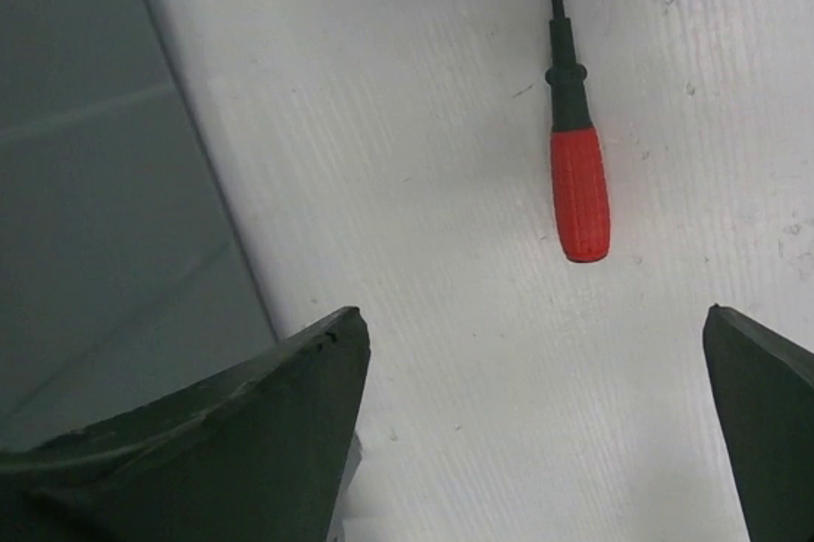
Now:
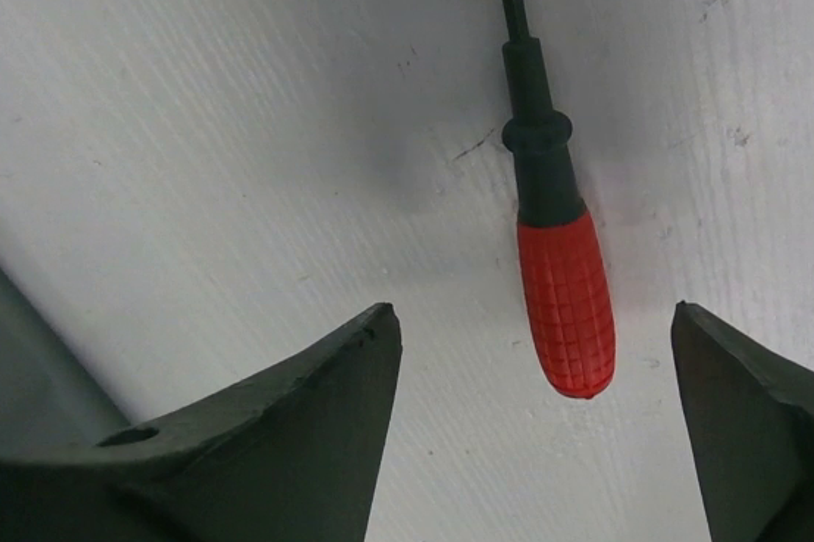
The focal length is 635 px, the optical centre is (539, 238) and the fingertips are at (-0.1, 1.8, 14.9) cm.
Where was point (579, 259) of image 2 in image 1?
[588, 155]
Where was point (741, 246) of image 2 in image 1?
[694, 167]
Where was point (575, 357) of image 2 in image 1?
[583, 226]
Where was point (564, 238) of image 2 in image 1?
[579, 139]
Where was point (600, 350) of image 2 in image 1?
[600, 224]
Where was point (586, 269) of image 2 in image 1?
[593, 163]
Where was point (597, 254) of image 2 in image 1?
[600, 161]
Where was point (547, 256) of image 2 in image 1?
[568, 151]
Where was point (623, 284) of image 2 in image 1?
[618, 192]
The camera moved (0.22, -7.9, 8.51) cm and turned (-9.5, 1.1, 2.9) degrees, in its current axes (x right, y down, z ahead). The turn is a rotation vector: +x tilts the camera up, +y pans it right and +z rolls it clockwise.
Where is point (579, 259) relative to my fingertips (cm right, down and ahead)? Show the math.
In image 1: (588, 155)
Lens distortion: small
Without the rotation = (588, 155) rotated by (9.5, -1.1, -2.9) degrees = (570, 43)
Disparity in y = 43 − 259 = -216 px
Pixels from centre = 43 − 238 = -195 px
Depth = (focal length × move down − pixels from centre × move ahead) / disparity = (635 × (-7.9) − (-195) × 8.51) / (-216) = (-5016.5 − (-1659.45)) / (-216) = -3357.05 / (-216) = 15.5 cm
Right of the camera = (x − centre x) × depth / focal length = (579 − 539) × 15.5 / 635 = 1.0 cm
Down from the camera = (y − centre y) × depth / focal length = (259 − 238) × 15.5 / 635 = 0.5 cm
From the fingertips = (right, down, depth) − fingertips = (1.0, 0.5, 15.5) − (-0.1, 1.8, 14.9) = (1.1, -1.3, 0.6) cm
Between the fingers? maybe
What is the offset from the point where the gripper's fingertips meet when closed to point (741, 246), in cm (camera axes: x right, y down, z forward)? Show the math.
In image 1: (694, 167)
Lens distortion: small
Without the rotation = (694, 167) rotated by (9.5, -1.1, -2.9) degrees = (680, 50)
Disparity in y = 50 − 246 = -196 px
Pixels from centre = 50 − 238 = -188 px
Depth = (focal length × move down − pixels from centre × move ahead) / disparity = (635 × (-7.9) − (-188) × 8.51) / (-196) = (-5016.5 − (-1599.88)) / (-196) = -3416.62 / (-196) = 17.4 cm
Right of the camera = (x − centre x) × depth / focal length = (741 − 539) × 17.4 / 635 = 5.5 cm
Down from the camera = (y − centre y) × depth / focal length = (246 − 238) × 17.4 / 635 = 0.2 cm
From the fingertips = (right, down, depth) − fingertips = (5.5, 0.2, 17.4) − (-0.1, 1.8, 14.9) = (5.6, -1.6, 2.5) cm
Between the fingers? no
